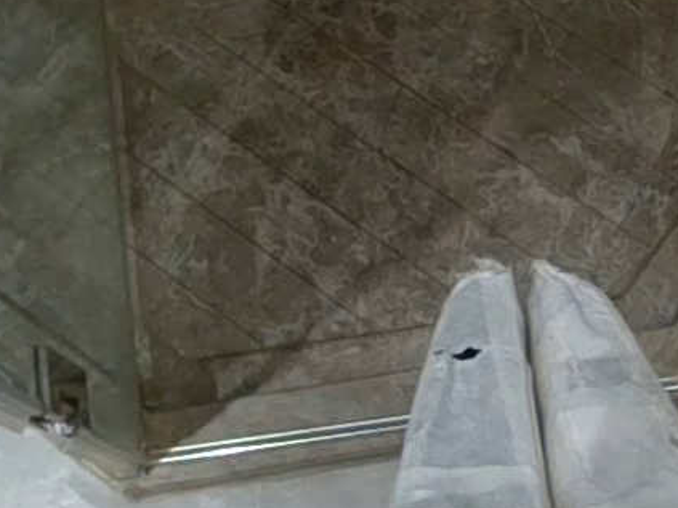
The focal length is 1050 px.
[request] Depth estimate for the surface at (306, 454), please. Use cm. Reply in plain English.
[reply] 105.9 cm or so.
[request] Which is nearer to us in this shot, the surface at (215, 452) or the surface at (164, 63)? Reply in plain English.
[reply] The surface at (215, 452) sits closer.
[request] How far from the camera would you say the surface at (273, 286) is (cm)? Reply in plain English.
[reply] Depth: 112.5 cm.
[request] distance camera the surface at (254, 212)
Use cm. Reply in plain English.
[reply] 115.5 cm, roughly.
